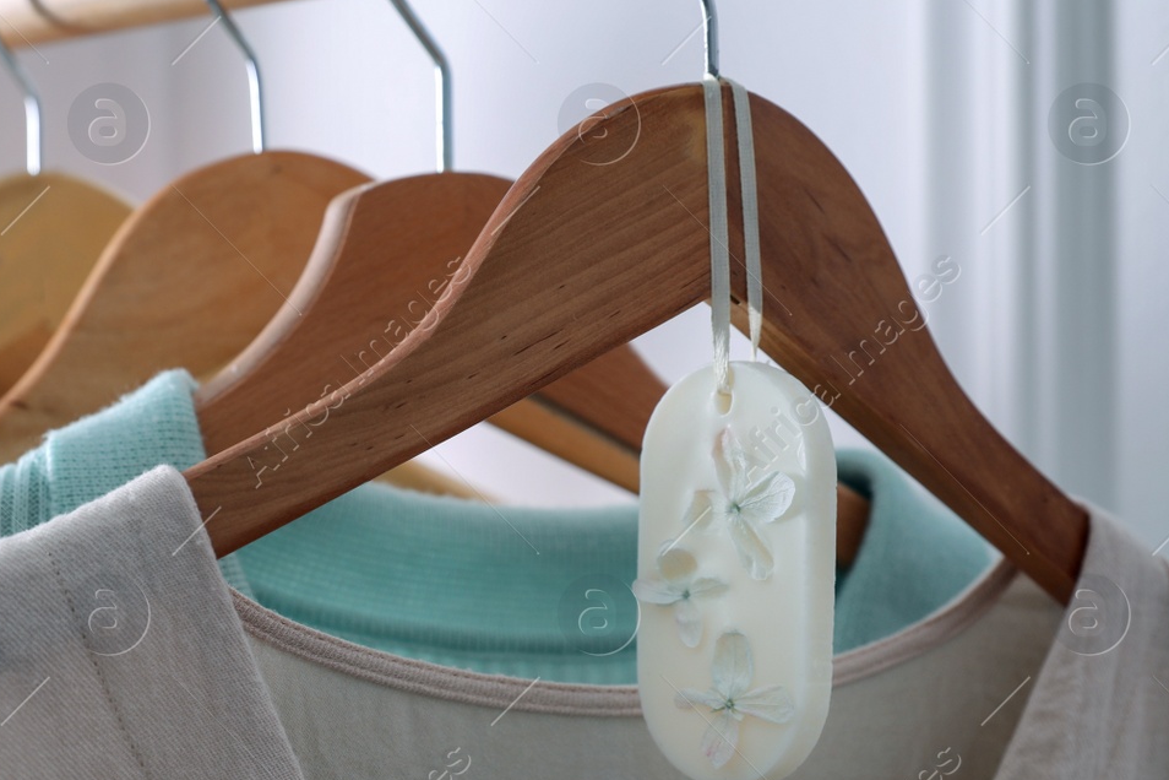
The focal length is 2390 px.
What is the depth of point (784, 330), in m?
0.775
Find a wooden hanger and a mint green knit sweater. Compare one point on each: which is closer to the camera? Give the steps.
Wooden hanger: pixel (618, 288), depth ≈ 75.2 cm
Mint green knit sweater: pixel (288, 572), depth ≈ 85.6 cm
Comparison: 75.2 < 85.6
Answer: wooden hanger
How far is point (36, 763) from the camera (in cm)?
68.6
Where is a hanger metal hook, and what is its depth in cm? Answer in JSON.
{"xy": [403, 3], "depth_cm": 93.1}
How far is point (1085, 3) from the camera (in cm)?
113.5
